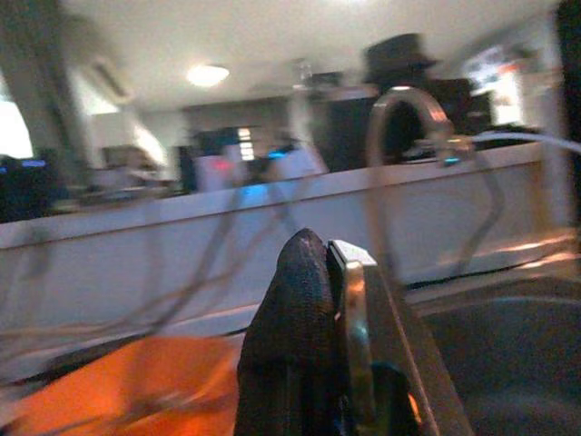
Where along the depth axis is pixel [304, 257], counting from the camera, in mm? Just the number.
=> 81
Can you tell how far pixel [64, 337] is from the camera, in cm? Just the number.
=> 54.3
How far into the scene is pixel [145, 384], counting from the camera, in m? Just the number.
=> 0.422
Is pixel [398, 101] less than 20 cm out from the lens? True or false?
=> False.
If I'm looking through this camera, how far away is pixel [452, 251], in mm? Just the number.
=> 673
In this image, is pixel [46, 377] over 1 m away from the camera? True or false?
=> False.
